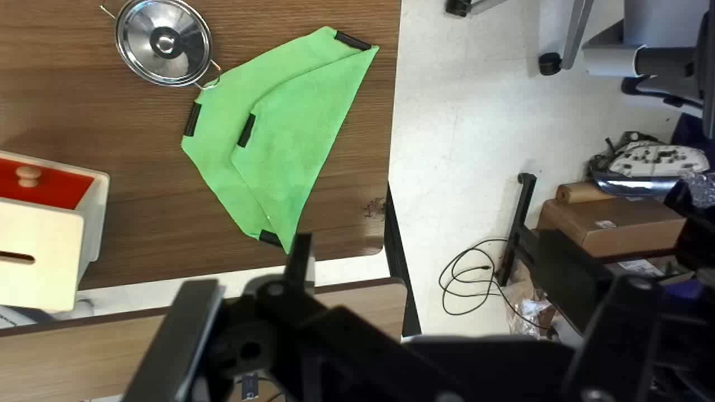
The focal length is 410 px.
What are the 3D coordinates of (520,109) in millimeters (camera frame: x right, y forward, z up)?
(510, 1302, 296)

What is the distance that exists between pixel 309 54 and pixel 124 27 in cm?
20.7

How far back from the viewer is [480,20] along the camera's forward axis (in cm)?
114.1

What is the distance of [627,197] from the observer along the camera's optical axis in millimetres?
1469

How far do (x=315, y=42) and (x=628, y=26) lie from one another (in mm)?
589

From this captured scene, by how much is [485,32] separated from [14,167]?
1.11 metres

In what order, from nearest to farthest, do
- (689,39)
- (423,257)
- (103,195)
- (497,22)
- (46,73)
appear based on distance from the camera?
(46,73), (103,195), (689,39), (497,22), (423,257)

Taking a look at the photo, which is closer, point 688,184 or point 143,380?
point 143,380

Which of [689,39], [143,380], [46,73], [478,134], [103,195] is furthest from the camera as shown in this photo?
[478,134]

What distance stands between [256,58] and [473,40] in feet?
2.76

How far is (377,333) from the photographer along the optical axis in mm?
90

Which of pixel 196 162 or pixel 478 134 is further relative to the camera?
pixel 478 134

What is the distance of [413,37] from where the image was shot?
112.9 cm

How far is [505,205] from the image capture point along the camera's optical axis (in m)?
1.48

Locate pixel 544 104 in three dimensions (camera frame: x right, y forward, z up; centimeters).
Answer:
(58.8, 130.8, 31.4)

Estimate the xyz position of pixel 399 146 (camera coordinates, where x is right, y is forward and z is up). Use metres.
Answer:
(0.125, 1.285, 0.179)

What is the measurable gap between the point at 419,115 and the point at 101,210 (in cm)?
91.0

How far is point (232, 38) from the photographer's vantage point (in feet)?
1.64

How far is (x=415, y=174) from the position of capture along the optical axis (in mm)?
1347

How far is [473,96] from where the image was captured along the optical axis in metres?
1.25

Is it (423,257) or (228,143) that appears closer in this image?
(228,143)

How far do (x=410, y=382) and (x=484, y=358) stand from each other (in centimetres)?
2.6

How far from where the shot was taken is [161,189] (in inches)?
22.88
